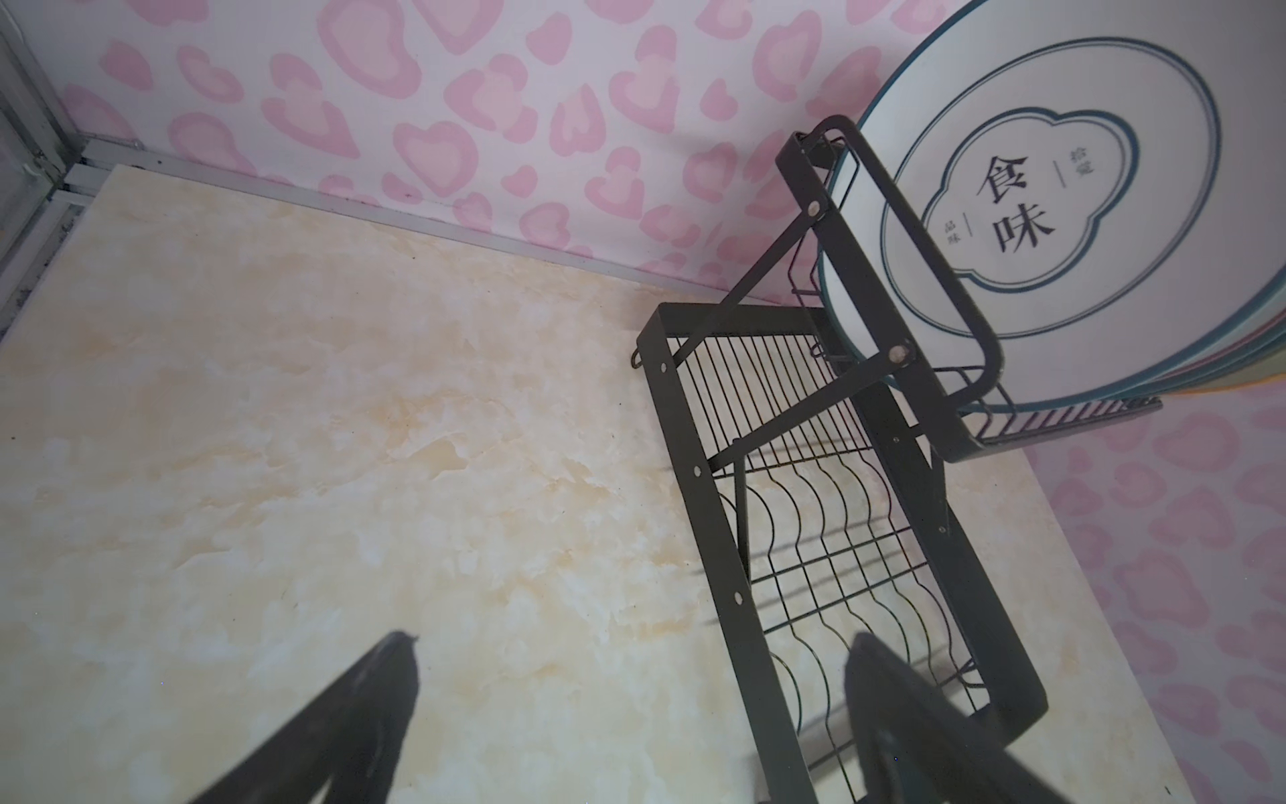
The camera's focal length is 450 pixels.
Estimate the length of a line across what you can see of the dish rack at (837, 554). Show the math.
True size ≈ 45.3 cm
Opposite edges: (652, 316), (1028, 657)
Size in the image = √((1028 − 652)² + (657 − 316)²) = 508 px
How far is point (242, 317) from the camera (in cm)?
34.8
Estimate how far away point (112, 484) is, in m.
0.276
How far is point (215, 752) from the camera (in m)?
0.245
